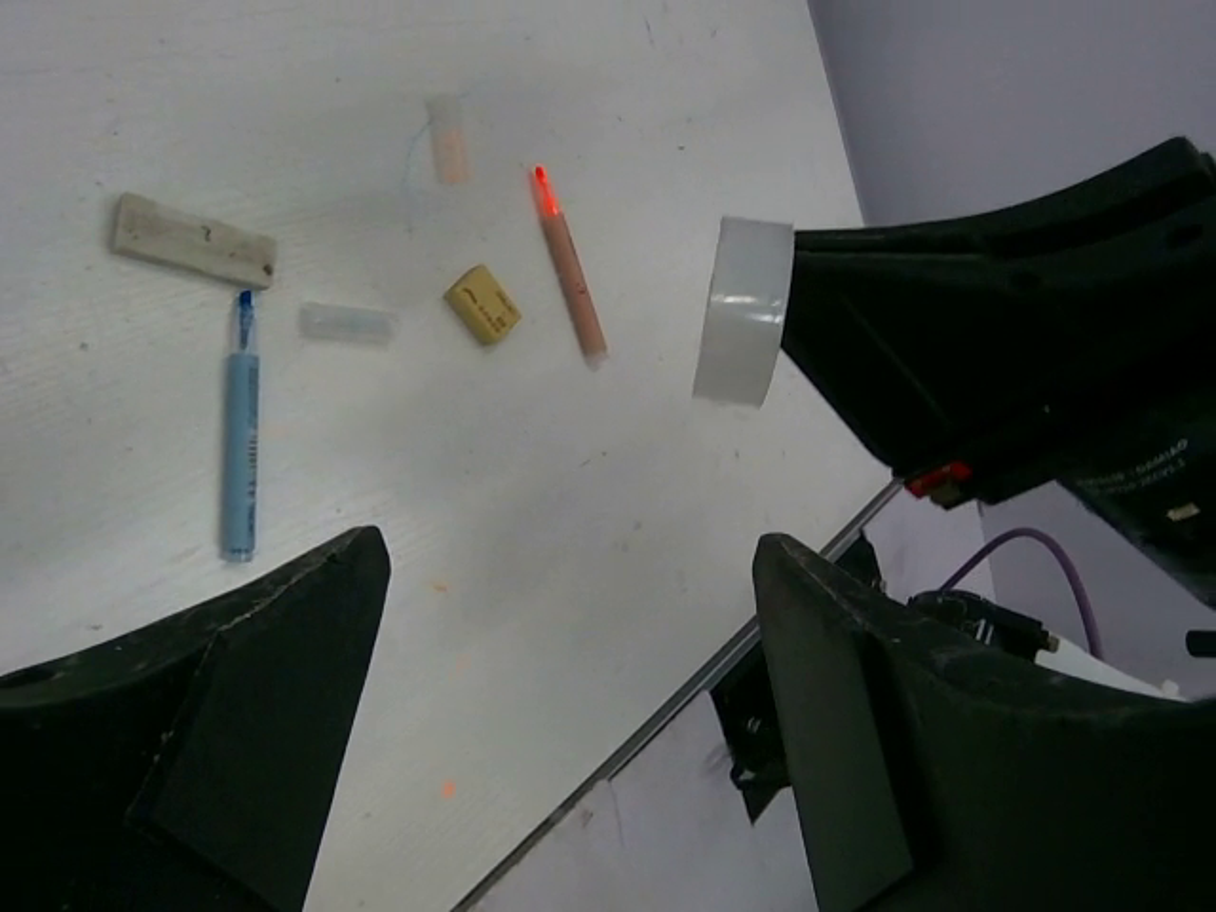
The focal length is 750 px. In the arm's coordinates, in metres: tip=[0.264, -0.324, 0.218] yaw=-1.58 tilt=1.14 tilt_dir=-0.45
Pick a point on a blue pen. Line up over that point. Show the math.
Blue pen: pixel (238, 512)
Spot straight below the gripper: (252, 535)
Error right in the picture ≈ -0.006 m
Error up in the picture ≈ 0.009 m
Picture right, in the arm's axes = (cos(yaw), sin(yaw)) = (cos(-1.58), sin(-1.58)) = (-0.009, -1.000)
Picture up, in the arm's axes = (-sin(yaw), cos(yaw)) = (1.000, -0.009)
Move = error right * picture right + error up * picture up = -0.006 * (-0.009, -1.000) + 0.009 * (1.000, -0.009) = (0.009, 0.006) m
Goal = tip + move = (0.264, -0.324) + (0.009, 0.006) = (0.273, -0.318) m
Distance to move = sqrt(0.009^2 + 0.006^2) = 0.011 m
Already lined up (within 0.02 m)? 0.011 < 0.02, so yes
